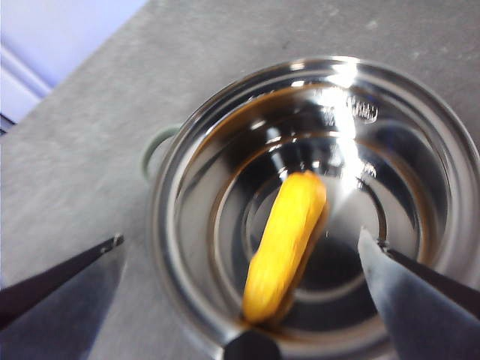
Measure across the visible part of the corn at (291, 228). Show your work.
Physical size ≈ 13.3 cm
Endpoints: (254, 323), (314, 173)
Size in the image = sqrt((314 - 254)^2 + (323 - 173)^2) = 162 px
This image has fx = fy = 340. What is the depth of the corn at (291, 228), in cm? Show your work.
Depth = focal length * physical size / size in the image = 340 * 13.3 / 162 = 27.9 cm
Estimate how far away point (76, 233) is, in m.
0.45
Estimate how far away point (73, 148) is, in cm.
52.8
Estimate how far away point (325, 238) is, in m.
0.33
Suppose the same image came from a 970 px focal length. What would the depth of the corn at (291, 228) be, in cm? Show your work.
Depth = focal length * physical size / size in the image = 970 * 13.3 / 162 = 79.6 cm
